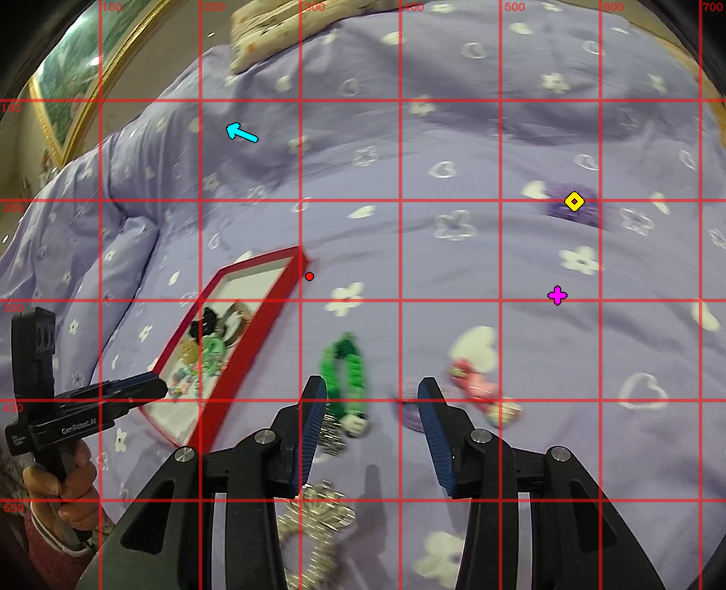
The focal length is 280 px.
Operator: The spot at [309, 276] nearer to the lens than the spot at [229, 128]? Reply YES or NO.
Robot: YES
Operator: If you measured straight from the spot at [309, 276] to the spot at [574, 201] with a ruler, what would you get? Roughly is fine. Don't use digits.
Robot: thirty-three centimetres
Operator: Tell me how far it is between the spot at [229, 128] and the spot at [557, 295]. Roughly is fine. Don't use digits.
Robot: sixty-four centimetres
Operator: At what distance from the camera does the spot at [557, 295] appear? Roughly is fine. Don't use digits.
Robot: twenty centimetres
